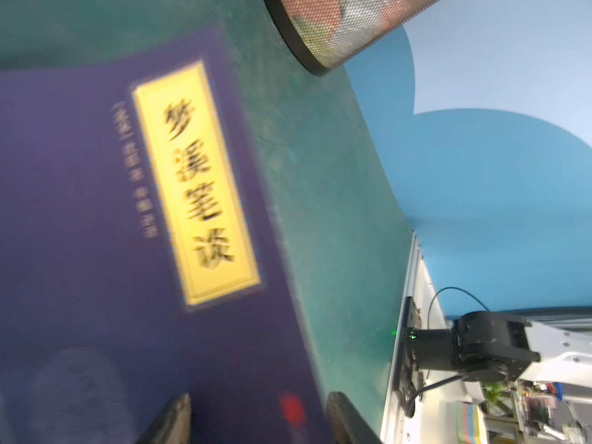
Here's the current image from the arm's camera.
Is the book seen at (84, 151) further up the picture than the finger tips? Yes.
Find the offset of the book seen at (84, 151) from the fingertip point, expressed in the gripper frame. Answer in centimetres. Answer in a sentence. Reaching the book seen at (84, 151) means the fingers travel 7.8 centimetres to the left, 6.9 centimetres up and 5.5 centimetres forward.
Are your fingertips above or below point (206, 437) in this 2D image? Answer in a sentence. The fingertips appear above point (206, 437) in the 2D image.
